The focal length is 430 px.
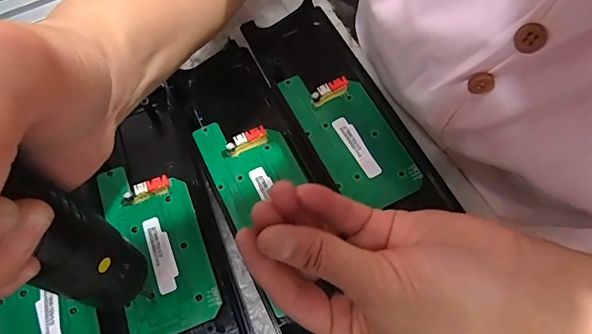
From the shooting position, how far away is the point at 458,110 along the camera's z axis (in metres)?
0.21

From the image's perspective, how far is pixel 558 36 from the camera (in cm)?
16.5

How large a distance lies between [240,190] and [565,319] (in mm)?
188

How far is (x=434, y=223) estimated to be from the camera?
19.9 cm

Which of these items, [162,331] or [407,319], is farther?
[162,331]

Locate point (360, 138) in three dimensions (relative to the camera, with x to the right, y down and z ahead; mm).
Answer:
(44, -19, 291)

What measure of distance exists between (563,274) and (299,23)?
255 millimetres

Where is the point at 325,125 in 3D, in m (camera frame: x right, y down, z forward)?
(0.020, -0.028, 0.297)

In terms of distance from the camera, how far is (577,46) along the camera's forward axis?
0.541ft

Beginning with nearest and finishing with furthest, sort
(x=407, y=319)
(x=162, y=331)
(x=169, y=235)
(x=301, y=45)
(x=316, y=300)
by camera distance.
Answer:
1. (x=407, y=319)
2. (x=316, y=300)
3. (x=162, y=331)
4. (x=169, y=235)
5. (x=301, y=45)

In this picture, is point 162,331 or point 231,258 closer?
point 162,331

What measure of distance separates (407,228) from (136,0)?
159 mm

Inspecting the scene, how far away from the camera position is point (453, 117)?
21.5 centimetres

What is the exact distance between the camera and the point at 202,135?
29.9 centimetres

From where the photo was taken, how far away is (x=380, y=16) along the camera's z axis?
0.714 ft

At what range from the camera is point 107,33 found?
16.6 cm

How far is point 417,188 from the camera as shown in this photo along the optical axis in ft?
0.90

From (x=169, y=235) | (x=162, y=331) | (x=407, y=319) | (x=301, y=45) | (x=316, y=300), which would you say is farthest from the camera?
(x=301, y=45)

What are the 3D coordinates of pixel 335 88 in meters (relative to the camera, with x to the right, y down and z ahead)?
(0.028, -0.055, 0.304)

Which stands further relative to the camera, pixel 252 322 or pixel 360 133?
pixel 360 133

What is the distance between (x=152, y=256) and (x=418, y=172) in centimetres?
17.5

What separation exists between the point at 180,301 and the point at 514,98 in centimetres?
20.5

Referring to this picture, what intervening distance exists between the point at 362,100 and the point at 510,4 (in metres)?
0.14
